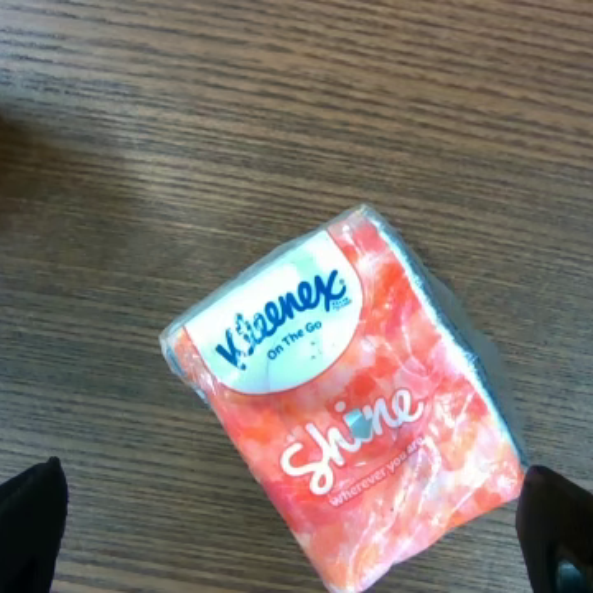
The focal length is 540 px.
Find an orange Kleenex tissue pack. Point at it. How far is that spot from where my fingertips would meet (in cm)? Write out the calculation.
Where the fingertips would meet: pixel (289, 491), depth ≈ 9.5 cm
Orange Kleenex tissue pack: pixel (345, 396), depth ≈ 11.3 cm
Ahead = object depth − fingertip depth = 11.3 − 9.5 = 1.8 cm
Right of the fingertips ≈ 1.2 cm
Down from the fingertips ≈ -1.3 cm
Total distance = √(ahead² + right² + down²) = √(1.8² + 1.2² + (-1.3)²) = 2.5 cm
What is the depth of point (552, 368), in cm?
14.1
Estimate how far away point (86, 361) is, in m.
0.139
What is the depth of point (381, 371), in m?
0.113
